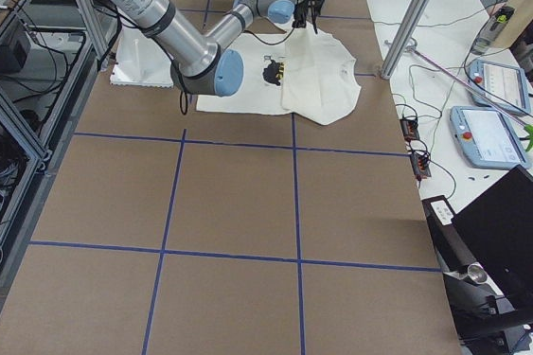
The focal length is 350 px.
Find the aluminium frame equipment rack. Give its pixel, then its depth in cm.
(2, 122), 181.6 cm
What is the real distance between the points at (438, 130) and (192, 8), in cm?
125.2
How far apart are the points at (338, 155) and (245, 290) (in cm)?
56.4
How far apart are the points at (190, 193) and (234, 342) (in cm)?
45.2
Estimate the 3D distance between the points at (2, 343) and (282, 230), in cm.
80.1
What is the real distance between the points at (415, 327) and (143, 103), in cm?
113.8
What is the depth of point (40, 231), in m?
1.06
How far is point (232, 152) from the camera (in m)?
1.23
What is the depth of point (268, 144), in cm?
125.4
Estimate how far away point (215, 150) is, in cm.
123.5
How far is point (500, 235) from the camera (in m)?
0.87
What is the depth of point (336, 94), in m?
1.40
